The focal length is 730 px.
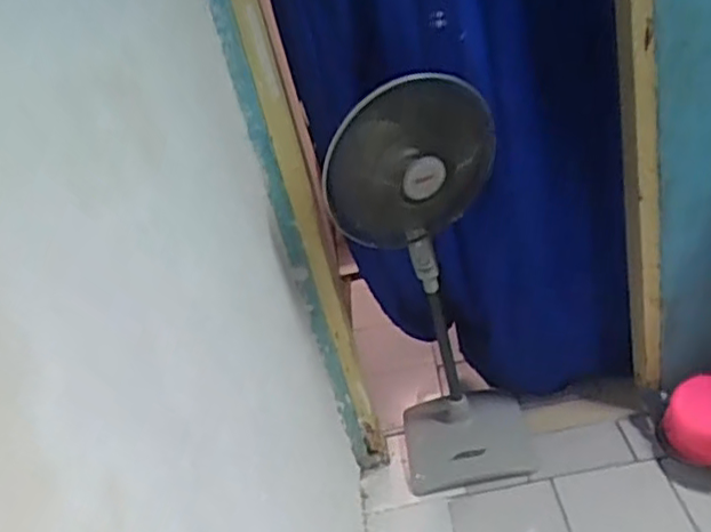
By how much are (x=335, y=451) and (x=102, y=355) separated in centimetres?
71.7

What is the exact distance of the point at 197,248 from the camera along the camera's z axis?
69.29 inches

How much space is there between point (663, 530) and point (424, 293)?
0.797 metres

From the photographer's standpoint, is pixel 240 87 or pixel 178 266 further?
pixel 178 266

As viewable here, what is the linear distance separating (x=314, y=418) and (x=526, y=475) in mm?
565

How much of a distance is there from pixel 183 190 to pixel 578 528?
4.135 ft

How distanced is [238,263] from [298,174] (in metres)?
0.280

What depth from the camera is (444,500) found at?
1873 mm

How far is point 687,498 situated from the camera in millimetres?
1807

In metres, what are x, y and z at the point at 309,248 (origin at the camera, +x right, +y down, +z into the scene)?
(-0.107, -0.041, 1.669)

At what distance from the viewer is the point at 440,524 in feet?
6.021

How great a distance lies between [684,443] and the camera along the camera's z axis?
1.917 m

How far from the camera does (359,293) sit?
247.8 centimetres

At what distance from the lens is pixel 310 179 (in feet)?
5.901

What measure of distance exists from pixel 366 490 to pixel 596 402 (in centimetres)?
69.8

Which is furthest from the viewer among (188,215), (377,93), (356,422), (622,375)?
(622,375)

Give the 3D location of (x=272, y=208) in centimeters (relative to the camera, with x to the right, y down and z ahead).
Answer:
(-18.2, -12.6, 158.9)

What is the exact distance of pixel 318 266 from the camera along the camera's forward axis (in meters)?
1.667

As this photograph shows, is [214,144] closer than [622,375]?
Yes

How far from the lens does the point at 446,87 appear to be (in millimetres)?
1313

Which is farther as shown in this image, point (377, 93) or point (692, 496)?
point (692, 496)

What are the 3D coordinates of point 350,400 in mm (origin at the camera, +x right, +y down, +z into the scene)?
(-13, 350, 1891)

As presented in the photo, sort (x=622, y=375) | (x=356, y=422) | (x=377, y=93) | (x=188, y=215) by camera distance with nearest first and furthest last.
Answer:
(x=377, y=93) < (x=188, y=215) < (x=356, y=422) < (x=622, y=375)
